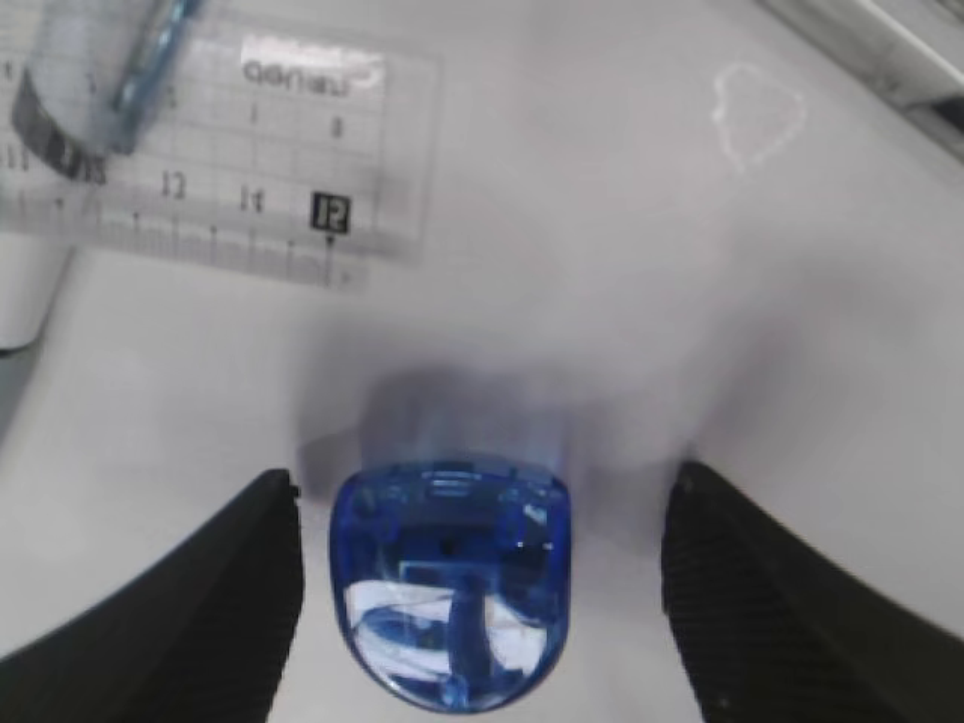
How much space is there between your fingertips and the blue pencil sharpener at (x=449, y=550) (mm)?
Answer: Close to 14 millimetres.
